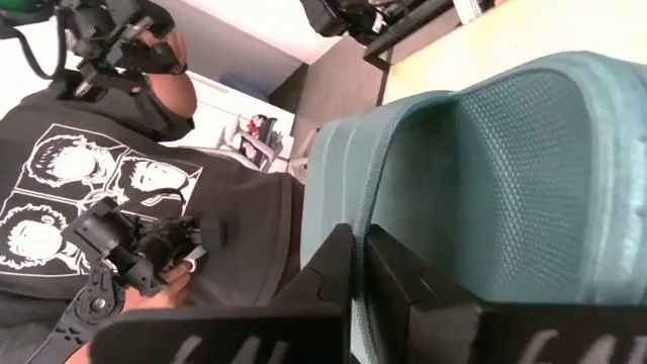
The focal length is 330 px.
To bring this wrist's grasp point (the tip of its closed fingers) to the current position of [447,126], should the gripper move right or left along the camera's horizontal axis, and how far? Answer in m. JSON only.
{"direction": "right", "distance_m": 0.035}

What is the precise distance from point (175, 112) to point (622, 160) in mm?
813

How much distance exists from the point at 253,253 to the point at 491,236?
0.610 m

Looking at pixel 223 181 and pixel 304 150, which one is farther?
pixel 304 150

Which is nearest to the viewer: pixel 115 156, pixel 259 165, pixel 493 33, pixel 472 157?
pixel 472 157

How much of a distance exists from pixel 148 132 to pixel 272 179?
0.307 metres

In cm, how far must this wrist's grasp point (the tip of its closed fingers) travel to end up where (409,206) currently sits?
3.9

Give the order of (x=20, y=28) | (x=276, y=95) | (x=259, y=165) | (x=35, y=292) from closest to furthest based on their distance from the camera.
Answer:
(x=20, y=28) < (x=35, y=292) < (x=259, y=165) < (x=276, y=95)

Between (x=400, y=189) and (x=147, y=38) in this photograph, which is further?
(x=147, y=38)

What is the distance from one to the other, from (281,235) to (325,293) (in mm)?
663

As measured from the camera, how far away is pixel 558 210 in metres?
0.100

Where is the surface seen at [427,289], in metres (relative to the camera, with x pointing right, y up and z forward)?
(0.019, -0.021, 0.064)

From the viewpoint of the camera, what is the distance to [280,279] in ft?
2.245

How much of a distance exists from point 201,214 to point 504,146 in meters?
0.642

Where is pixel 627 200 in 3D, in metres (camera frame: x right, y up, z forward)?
(0.070, -0.004, 0.076)

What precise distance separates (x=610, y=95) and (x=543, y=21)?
0.146 meters

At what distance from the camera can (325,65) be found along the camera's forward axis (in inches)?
137.23

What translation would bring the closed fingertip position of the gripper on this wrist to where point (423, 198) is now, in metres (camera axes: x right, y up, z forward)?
(0.029, 0.012, 0.028)

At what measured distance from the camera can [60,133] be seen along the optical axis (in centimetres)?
62.5

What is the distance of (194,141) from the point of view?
9.170 feet

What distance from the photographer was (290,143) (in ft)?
11.190

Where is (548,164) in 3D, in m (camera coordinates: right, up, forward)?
(0.069, 0.006, 0.102)

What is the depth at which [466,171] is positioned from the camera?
0.418ft

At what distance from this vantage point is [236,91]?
3401 millimetres

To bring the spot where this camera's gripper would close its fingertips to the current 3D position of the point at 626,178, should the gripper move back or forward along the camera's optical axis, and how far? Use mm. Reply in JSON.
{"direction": "back", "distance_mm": 33}

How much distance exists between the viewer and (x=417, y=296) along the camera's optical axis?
6.1cm

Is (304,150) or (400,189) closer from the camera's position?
(400,189)
